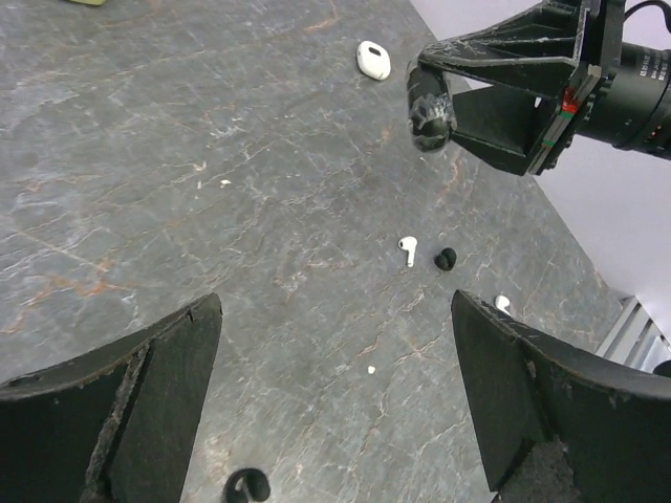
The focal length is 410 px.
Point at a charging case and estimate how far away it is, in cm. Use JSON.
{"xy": [374, 59], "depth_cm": 52.5}
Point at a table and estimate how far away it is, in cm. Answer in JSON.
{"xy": [158, 157], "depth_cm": 33.2}
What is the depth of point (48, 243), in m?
0.265
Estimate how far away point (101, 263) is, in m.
0.276
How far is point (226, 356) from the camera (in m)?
0.291
